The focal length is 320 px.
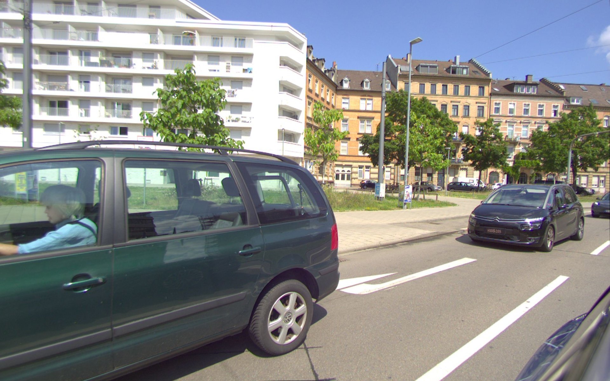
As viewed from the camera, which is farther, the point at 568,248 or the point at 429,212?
the point at 429,212

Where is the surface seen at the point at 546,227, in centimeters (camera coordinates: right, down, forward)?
(572, 92, 734)

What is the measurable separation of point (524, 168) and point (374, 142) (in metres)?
33.4

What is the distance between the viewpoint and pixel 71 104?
3647 cm

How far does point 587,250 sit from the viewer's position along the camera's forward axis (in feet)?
25.3

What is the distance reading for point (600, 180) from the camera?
54.8 m

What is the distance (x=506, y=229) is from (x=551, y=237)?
0.98 meters

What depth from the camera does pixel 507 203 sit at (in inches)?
328

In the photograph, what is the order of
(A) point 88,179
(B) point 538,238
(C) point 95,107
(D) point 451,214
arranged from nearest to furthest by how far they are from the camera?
(A) point 88,179, (B) point 538,238, (D) point 451,214, (C) point 95,107

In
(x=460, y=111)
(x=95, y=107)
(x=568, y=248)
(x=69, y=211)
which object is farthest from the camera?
(x=460, y=111)

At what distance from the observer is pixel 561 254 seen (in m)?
7.10

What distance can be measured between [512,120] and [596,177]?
17.9 metres

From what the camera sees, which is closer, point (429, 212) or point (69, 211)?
point (69, 211)

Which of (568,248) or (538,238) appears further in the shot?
(568,248)

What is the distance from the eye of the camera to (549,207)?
7669mm

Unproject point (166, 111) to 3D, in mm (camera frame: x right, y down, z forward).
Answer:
(-5745, -3106, 13472)

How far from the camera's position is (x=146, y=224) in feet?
11.6

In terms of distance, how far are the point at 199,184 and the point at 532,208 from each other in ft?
26.2

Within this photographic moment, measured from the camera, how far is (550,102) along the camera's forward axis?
2119 inches

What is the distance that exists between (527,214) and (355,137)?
46.0 m

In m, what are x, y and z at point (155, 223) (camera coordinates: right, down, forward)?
(-1.68, 0.40, 3.63)

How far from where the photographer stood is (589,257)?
269 inches

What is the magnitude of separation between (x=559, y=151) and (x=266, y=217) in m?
36.3
